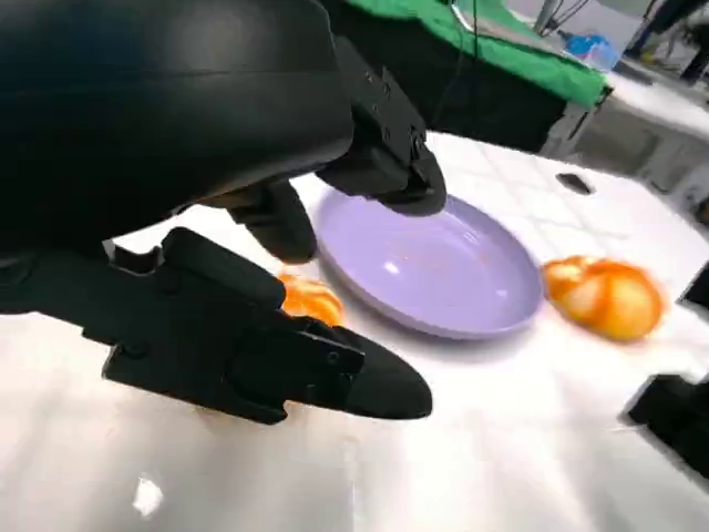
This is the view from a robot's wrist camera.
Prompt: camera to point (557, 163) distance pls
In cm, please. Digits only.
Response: 72.4

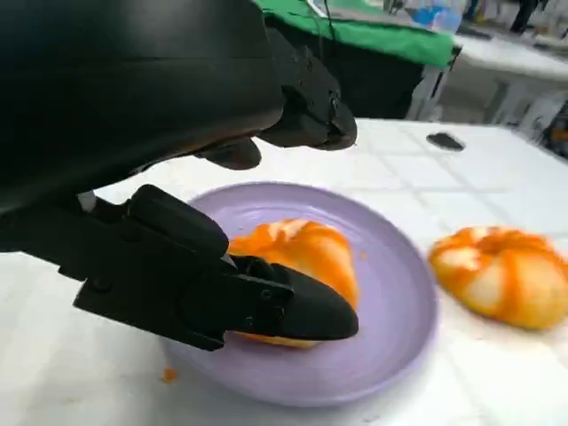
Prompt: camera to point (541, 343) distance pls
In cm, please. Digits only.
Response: 24.6

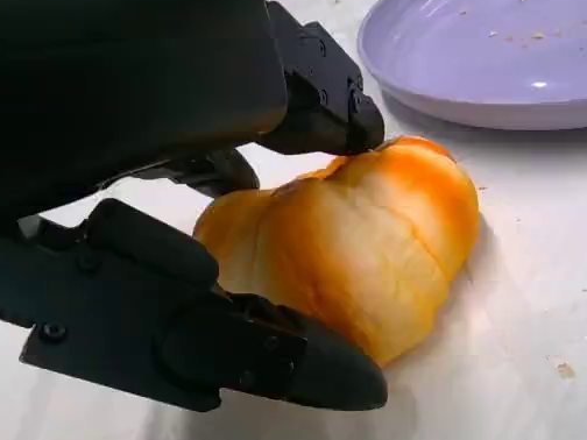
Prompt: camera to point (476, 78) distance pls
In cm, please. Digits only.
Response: 21.7

